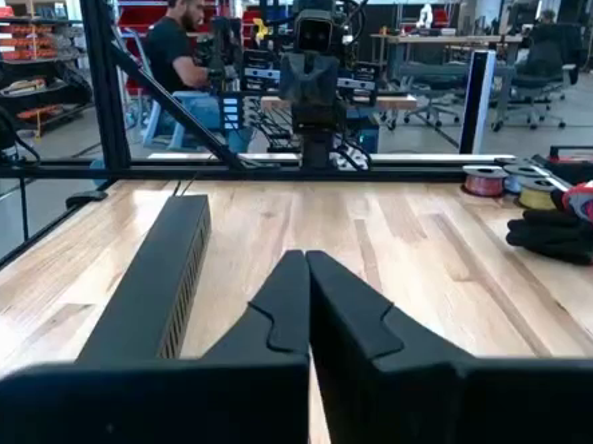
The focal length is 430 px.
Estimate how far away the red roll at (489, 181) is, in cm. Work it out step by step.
Actual span ≈ 5.6 cm
Endpoints: (465, 181), (503, 181)
Apparent span = 503 - 465 = 38 px
Distance = focal length * actual span / apparent span = 430 * 5.6 / 38 = 63.4 cm
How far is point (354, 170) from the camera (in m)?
0.759
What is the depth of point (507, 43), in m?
3.965
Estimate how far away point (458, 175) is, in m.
0.744
